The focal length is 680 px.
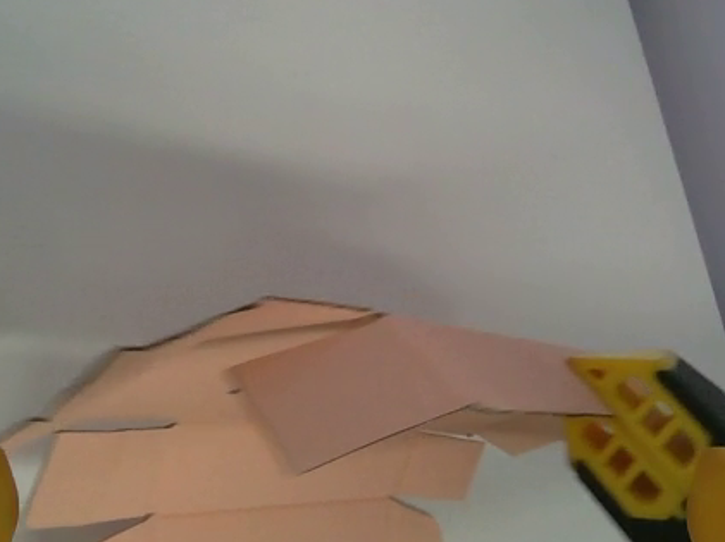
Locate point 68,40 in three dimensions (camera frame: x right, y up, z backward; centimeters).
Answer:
(-13.7, 10.7, -30.5)

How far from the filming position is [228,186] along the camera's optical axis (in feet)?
1.136

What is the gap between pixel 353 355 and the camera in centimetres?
19.0

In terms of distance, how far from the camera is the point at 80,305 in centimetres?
28.3

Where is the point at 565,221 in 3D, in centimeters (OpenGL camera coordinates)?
(16.6, 4.1, -55.4)

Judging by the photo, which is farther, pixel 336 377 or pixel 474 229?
pixel 474 229

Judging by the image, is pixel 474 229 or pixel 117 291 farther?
pixel 474 229

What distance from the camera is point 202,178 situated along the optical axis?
1.105 feet

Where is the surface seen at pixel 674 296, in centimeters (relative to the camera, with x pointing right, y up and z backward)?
(29.9, -2.4, -65.4)

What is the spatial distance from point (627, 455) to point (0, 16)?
31.2cm

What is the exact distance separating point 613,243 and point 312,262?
0.337 metres

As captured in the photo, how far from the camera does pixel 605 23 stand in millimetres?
709

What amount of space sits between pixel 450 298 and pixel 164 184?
0.201 meters

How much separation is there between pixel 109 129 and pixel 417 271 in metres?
0.203

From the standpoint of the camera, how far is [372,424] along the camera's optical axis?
0.179 metres

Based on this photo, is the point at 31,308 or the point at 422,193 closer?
the point at 31,308

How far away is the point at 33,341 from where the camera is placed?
10.55 inches

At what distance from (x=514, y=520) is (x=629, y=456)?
205mm

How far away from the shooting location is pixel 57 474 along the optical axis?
0.814 ft

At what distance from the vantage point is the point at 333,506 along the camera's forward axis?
333mm

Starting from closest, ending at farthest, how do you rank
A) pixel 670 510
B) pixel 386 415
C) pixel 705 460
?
pixel 705 460, pixel 386 415, pixel 670 510

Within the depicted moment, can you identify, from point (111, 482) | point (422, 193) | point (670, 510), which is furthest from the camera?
point (422, 193)

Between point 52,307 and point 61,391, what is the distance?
3.4 centimetres
